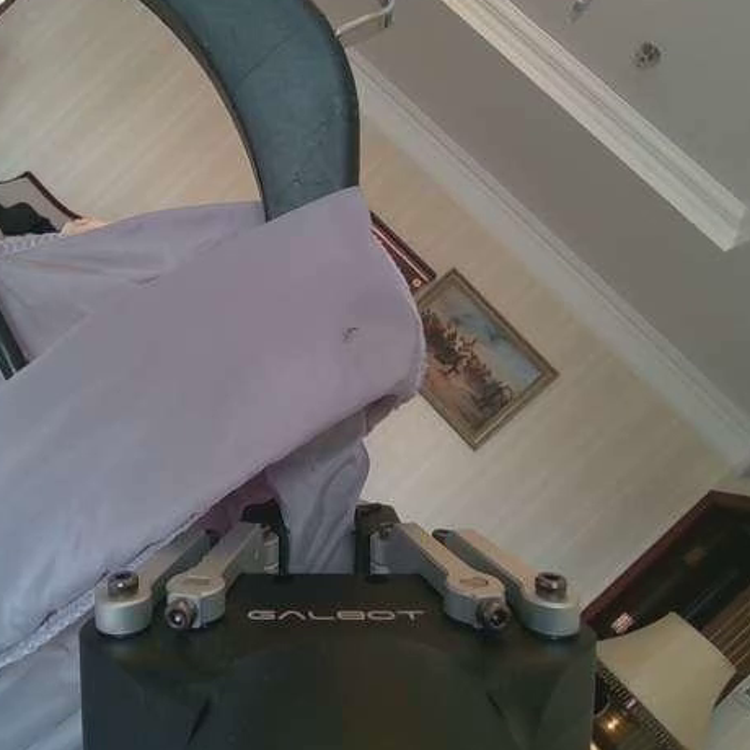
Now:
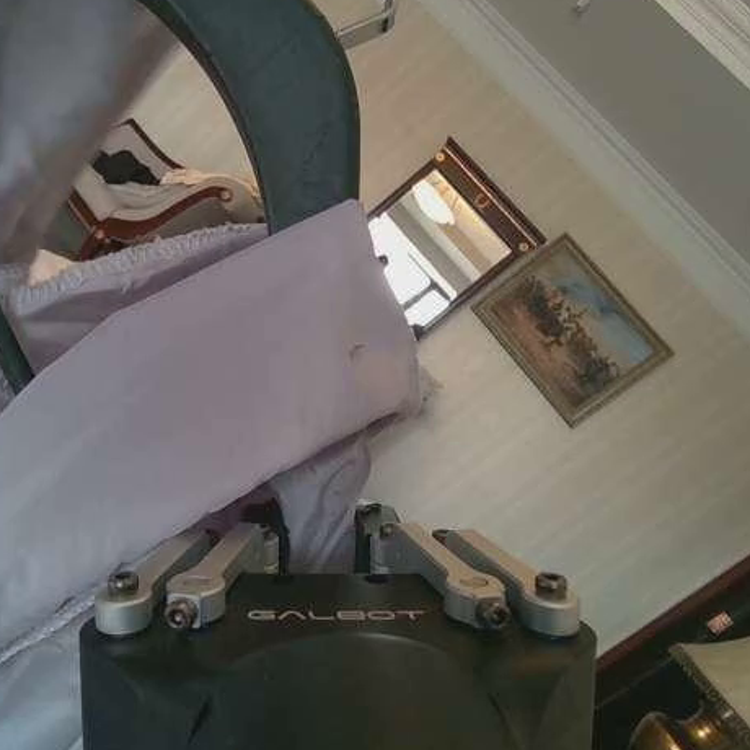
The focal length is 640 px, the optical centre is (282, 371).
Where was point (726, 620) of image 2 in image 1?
[627, 620]
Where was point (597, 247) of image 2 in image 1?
[483, 279]
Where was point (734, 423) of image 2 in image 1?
[616, 434]
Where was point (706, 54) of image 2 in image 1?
[556, 105]
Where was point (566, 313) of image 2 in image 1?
[460, 342]
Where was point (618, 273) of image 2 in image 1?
[503, 302]
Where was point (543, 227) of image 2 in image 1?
[433, 263]
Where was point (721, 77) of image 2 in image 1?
[570, 125]
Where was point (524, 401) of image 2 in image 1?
[429, 428]
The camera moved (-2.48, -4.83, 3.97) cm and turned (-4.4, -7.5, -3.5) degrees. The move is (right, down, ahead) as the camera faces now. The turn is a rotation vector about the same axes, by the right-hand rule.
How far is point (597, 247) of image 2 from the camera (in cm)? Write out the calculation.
In image 1: (483, 279)
Lens distortion: small
Without the rotation = (483, 279) rotated by (4.4, 7.5, 3.5) degrees = (590, 238)
Shift in y = 238 - 247 = -9 px, too small to triangulate
Estimated depth ≈ 329.7 cm
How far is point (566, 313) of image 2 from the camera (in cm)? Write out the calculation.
In image 1: (460, 342)
Lens distortion: small
Without the rotation = (460, 342) rotated by (4.4, 7.5, 3.5) degrees = (559, 304)
Shift in y = 304 - 313 = -9 px, too small to triangulate
Estimated depth ≈ 330.8 cm
